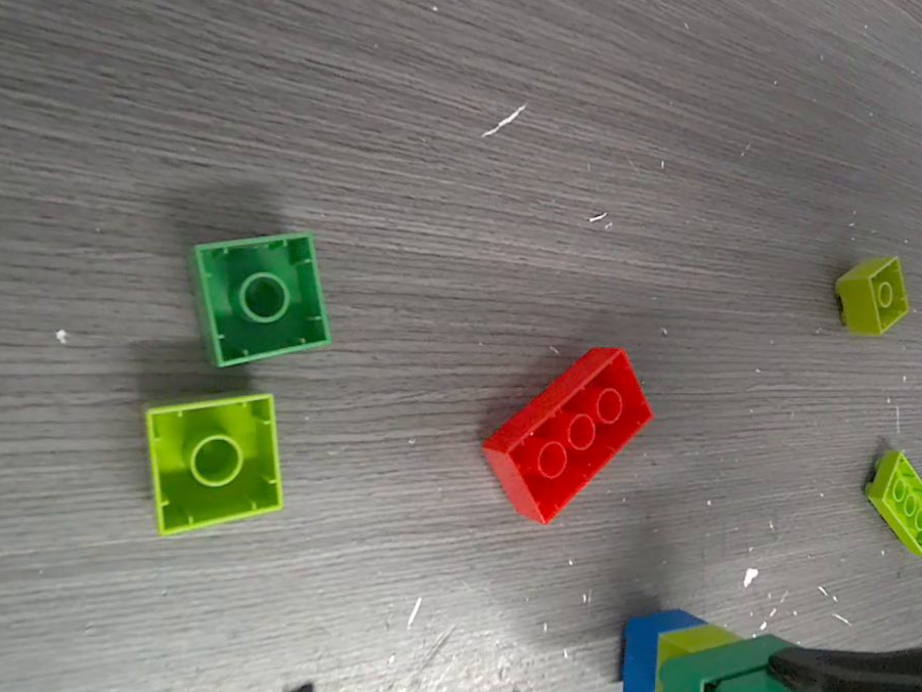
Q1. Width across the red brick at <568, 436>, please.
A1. 3.7 centimeters.

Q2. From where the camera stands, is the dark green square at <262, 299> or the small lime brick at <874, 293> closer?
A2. The dark green square.

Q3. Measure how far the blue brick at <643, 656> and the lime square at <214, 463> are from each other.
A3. 18.8 centimeters.

